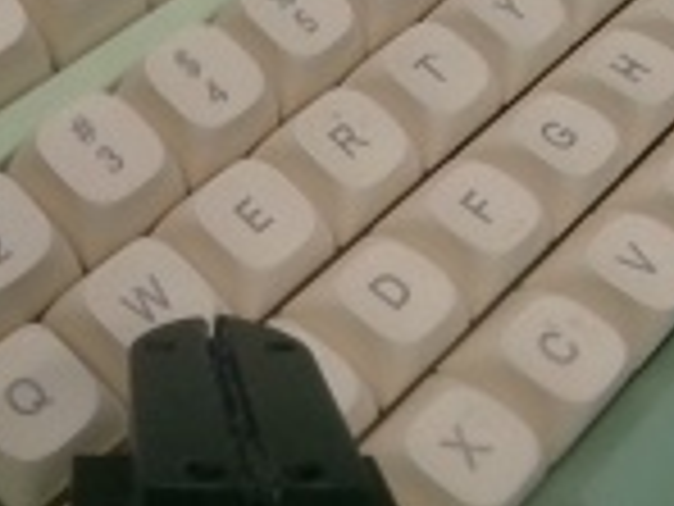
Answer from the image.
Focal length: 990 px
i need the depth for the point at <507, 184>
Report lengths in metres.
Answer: 0.141 metres.
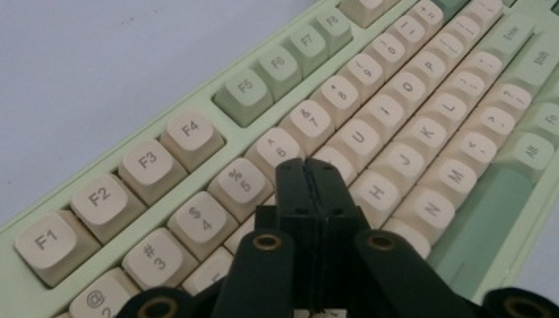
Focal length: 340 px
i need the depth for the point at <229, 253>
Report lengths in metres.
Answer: 0.112 metres.
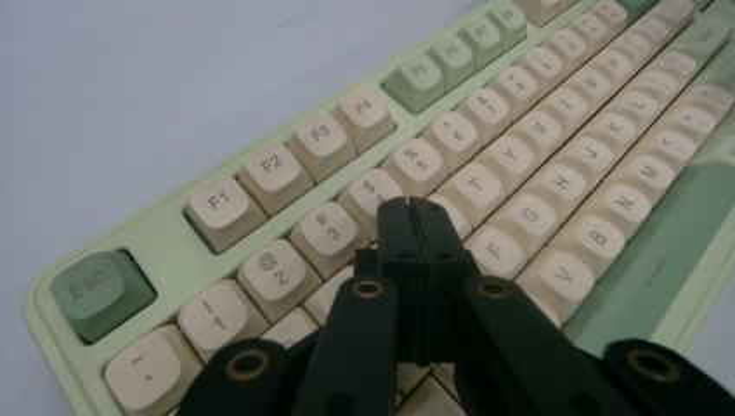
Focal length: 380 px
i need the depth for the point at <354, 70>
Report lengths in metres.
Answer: 0.197 metres.
